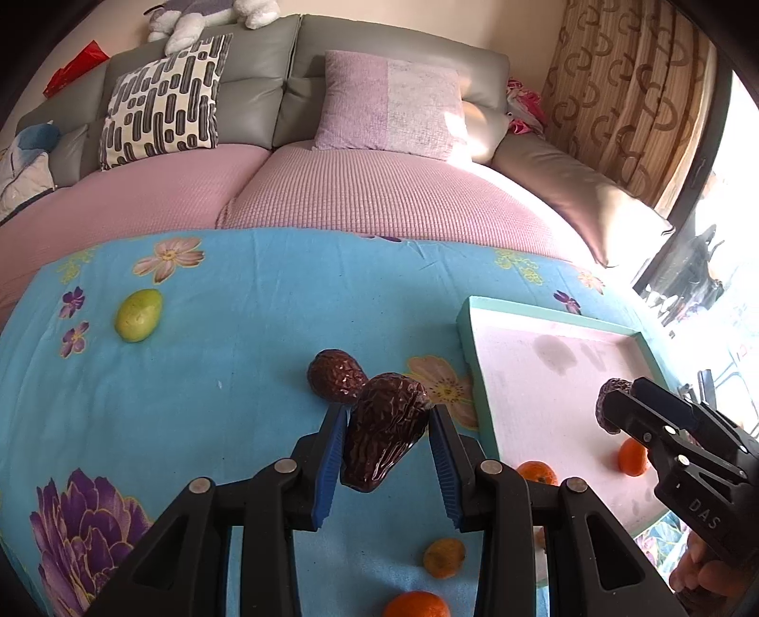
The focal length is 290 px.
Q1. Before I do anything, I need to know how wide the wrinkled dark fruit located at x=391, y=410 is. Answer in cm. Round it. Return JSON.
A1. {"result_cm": 3}

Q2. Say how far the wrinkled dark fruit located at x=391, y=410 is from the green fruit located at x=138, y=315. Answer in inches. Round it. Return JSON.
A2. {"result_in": 8}

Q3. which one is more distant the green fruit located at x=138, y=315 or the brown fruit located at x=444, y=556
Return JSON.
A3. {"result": "green fruit"}

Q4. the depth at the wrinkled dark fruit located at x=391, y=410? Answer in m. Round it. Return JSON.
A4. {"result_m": 0.11}

